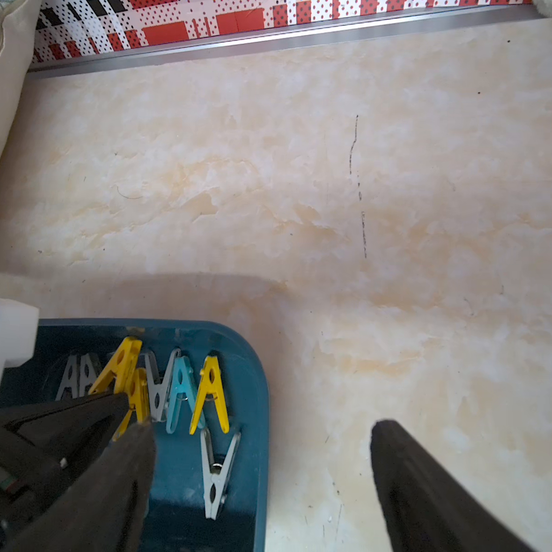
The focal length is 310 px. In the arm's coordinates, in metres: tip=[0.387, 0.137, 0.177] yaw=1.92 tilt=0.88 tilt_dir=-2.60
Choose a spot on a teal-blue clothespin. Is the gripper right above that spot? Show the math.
Teal-blue clothespin: pixel (183, 392)
Where the gripper would land: (303, 427)
Gap right in the picture ≈ -0.098 m
Gap up in the picture ≈ 0.024 m
Picture right, in the arm's axes = (cos(yaw), sin(yaw)) = (cos(1.92), sin(1.92)) = (-0.342, 0.940)
Picture up, in the arm's axes = (-sin(yaw), cos(yaw)) = (-0.940, -0.342)
Move = gap right × picture right + gap up × picture up = -0.098 × (-0.342, 0.940) + 0.024 × (-0.940, -0.342) = (0.011, -0.100) m
New position = tip + move = (0.387, 0.137) + (0.011, -0.100) = (0.398, 0.037) m
Distance to move = √(0.011² + (-0.100)²) = 0.101 m
Lined up (within 0.02 m)? 0.101 ≥ 0.02, so no
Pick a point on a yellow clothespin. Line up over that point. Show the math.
Yellow clothespin: pixel (211, 376)
Where the gripper would land: (303, 427)
Gap right in the picture ≈ -0.074 m
Gap up in the picture ≈ 0.036 m
Picture right, in the arm's axes = (cos(yaw), sin(yaw)) = (cos(1.92), sin(1.92)) = (-0.342, 0.940)
Picture up, in the arm's axes = (-sin(yaw), cos(yaw)) = (-0.940, -0.342)
Move = gap right × picture right + gap up × picture up = -0.074 × (-0.342, 0.940) + 0.036 × (-0.940, -0.342) = (-0.009, -0.082) m
New position = tip + move = (0.387, 0.137) + (-0.009, -0.082) = (0.378, 0.055) m
Distance to move = √((-0.009)² + (-0.082)²) = 0.082 m
Lined up to begin with (within 0.02 m)? 0.082 ≥ 0.02, so no
